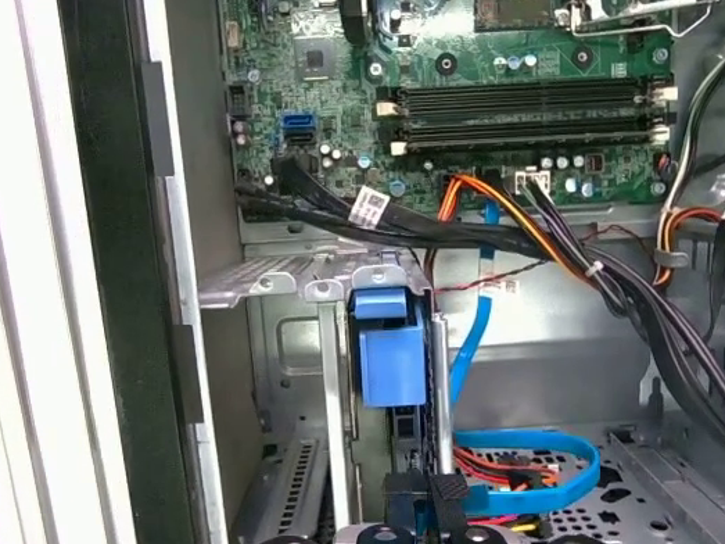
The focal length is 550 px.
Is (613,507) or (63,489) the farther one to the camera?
(63,489)

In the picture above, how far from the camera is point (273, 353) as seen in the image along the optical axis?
0.341 m

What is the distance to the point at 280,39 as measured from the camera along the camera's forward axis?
30.3cm

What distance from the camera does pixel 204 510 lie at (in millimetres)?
178

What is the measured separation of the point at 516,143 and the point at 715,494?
211 mm

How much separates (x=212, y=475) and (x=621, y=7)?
11.99 inches

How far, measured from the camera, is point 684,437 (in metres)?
0.308

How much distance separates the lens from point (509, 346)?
342mm

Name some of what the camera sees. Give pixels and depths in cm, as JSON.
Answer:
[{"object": "disk", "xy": [438, 407], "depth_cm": 19.4}]

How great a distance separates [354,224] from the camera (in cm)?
25.3

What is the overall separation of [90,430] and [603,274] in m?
0.324

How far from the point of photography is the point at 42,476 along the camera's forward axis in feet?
1.189

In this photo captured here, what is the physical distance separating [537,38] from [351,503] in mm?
255

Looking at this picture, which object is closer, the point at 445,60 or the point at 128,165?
the point at 128,165

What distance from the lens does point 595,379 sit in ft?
1.124

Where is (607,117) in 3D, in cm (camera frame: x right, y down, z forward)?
(13.6, -8.5, 29.9)

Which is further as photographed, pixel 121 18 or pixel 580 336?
pixel 580 336

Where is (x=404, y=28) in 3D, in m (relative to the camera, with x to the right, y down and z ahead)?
(0.023, -0.132, 0.301)
